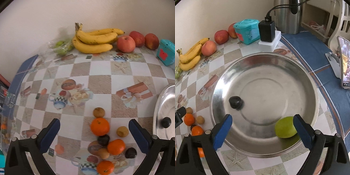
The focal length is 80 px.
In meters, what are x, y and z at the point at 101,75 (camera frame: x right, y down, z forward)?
(0.043, -0.037, 0.245)

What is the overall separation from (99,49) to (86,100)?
196 millimetres

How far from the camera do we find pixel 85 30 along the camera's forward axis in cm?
34.7

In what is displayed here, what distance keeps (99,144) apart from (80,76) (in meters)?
0.202

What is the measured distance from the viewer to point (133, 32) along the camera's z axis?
257mm

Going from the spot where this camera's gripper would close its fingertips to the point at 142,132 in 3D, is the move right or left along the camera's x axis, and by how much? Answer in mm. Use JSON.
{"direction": "right", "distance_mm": 48}

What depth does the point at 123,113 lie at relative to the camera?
0.575 feet

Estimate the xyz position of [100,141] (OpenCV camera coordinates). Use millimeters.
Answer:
(26, 111, 143)

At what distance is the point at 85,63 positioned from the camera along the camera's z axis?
0.289 meters

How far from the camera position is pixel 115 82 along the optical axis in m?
0.221

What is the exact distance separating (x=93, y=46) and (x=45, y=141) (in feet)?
1.027

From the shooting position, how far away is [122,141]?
12.5cm

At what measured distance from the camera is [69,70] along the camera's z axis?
0.289 m

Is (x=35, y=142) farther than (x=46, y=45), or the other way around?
(x=46, y=45)

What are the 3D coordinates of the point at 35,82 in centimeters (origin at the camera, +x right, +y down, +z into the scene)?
(-23.0, -2.5, 31.6)

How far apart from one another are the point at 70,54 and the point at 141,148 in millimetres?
395

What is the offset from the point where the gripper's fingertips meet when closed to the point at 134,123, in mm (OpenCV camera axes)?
(48, -3, -44)

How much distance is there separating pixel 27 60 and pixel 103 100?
2.184 ft

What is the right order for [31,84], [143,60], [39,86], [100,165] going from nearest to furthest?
[100,165]
[143,60]
[39,86]
[31,84]

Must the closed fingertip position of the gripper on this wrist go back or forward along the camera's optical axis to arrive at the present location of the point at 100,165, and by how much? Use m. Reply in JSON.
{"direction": "back", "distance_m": 0.018}

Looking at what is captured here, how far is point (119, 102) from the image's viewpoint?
0.626 feet

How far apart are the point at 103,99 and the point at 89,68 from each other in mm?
118

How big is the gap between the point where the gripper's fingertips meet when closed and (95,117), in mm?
53

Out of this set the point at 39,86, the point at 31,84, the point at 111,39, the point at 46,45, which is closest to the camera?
the point at 111,39

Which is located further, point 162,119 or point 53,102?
point 53,102

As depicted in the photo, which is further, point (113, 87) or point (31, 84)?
point (31, 84)

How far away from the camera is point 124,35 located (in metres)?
0.323
